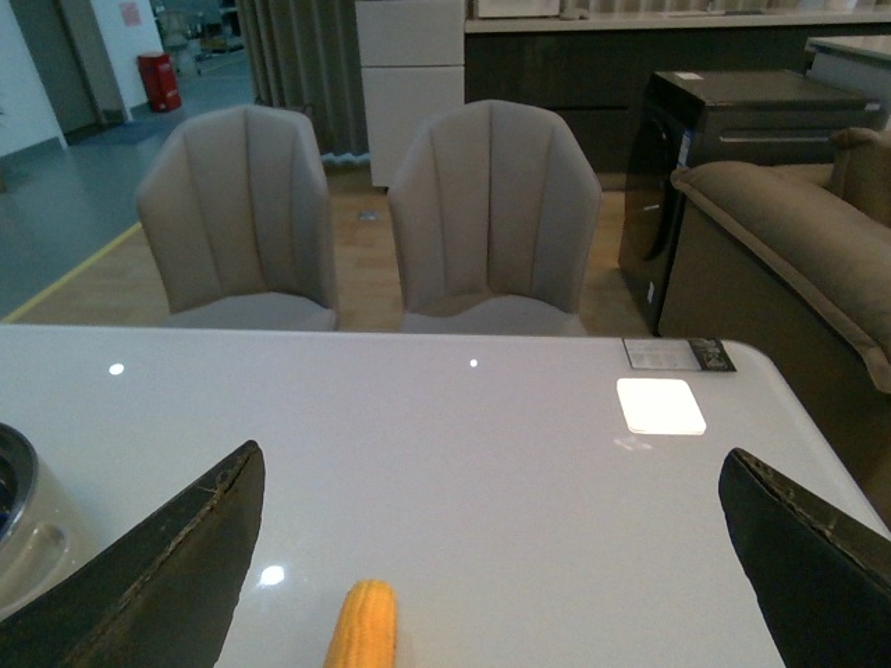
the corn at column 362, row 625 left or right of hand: left
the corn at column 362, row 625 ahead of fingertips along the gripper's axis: 5.8 in
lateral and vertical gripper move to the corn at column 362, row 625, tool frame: left 2.5 in, down 11.0 in
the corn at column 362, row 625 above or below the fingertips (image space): below
